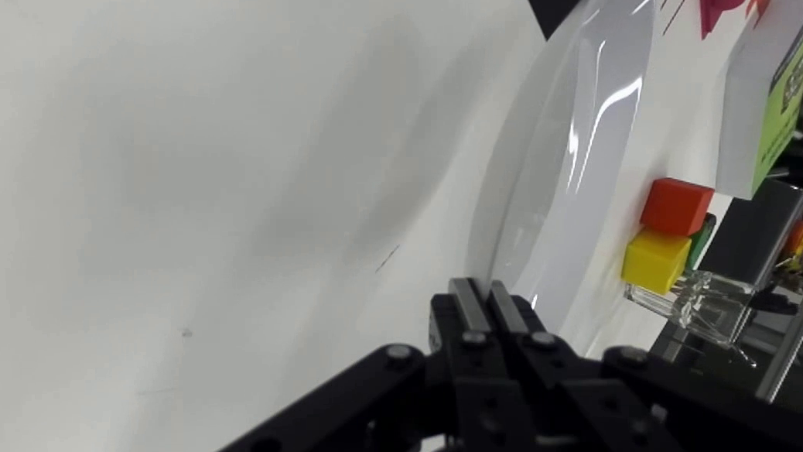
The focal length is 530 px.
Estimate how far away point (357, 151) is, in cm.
24.1
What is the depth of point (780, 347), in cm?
151.8
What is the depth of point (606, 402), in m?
0.10
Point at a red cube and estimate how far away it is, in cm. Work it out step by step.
Location: (678, 200)
Endpoints: (667, 234), (685, 182)
Span in pixels = sqrt((685 - 667)^2 + (234 - 182)^2) = 55 px
Actual span: about 5.7 cm
Depth = focal length * actual span / span in pixels = 530 * 5.7 / 55 = 54.9 cm
